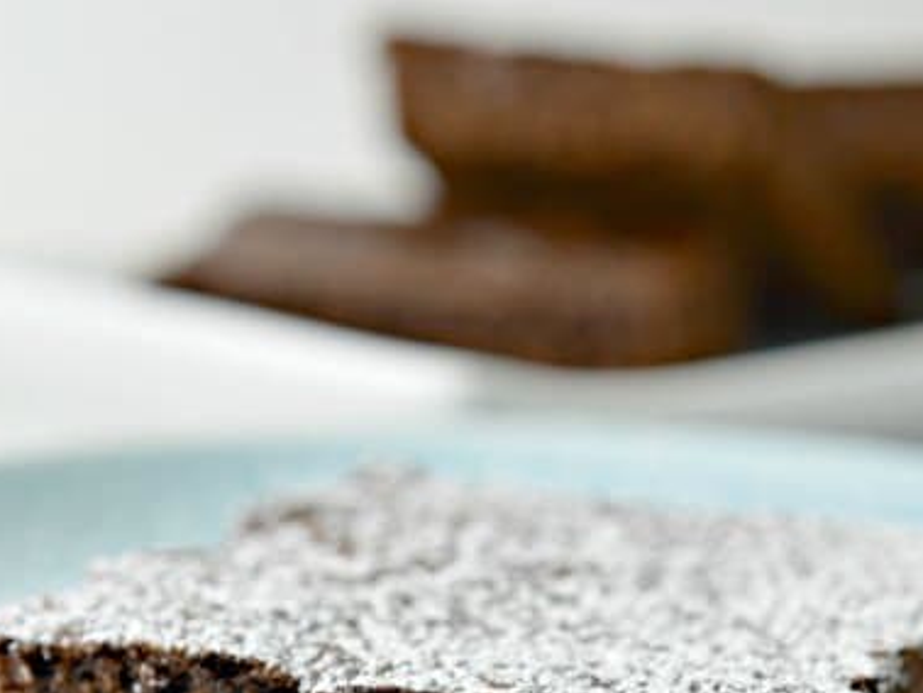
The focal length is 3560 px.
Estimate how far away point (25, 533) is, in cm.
33.2
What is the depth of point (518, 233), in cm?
44.8
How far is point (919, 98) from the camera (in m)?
0.457
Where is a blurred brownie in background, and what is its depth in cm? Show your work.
Location: (489, 286)
Opposite edges: (172, 272), (743, 311)
Span in the image = sqrt((743 - 172)^2 + (311 - 272)^2) = 572 px
Real span: about 7.0 cm
Depth = focal length * real span / span in the image = 3560 * 7.0 / 572 = 43.6 cm
